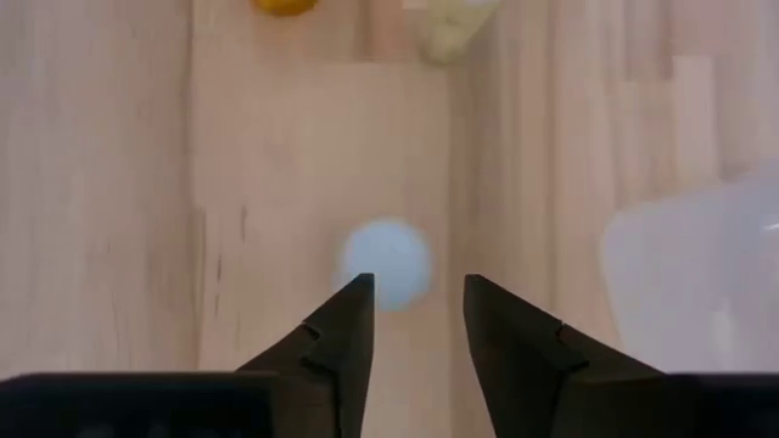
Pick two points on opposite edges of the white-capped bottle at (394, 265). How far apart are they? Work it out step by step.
Actual span ≈ 4.3 cm
Edge pixels: (344, 243), (431, 282)
Span in pixels = √((431 - 344)² + (282 - 243)²) = 95 px
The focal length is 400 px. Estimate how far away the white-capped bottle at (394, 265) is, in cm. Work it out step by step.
Depth = focal length × actual span / span in pixels = 400 × 4.3 / 95 = 18.1 cm
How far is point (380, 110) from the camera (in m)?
0.180
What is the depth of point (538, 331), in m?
0.072
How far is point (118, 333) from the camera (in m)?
0.163
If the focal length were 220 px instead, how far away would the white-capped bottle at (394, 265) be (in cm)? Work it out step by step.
Depth = focal length × actual span / span in pixels = 220 × 4.3 / 95 = 10.0 cm
